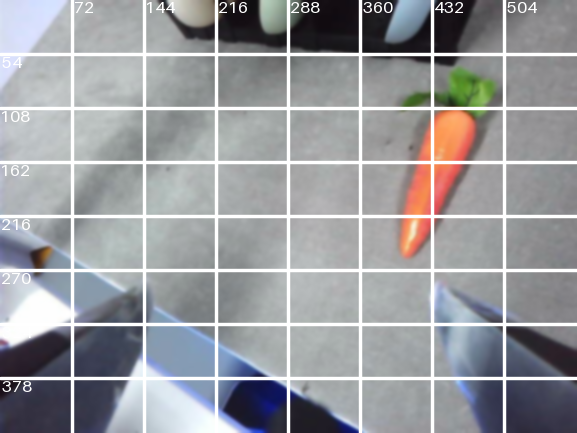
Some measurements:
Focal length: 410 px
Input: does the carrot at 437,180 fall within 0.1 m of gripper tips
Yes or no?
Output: no
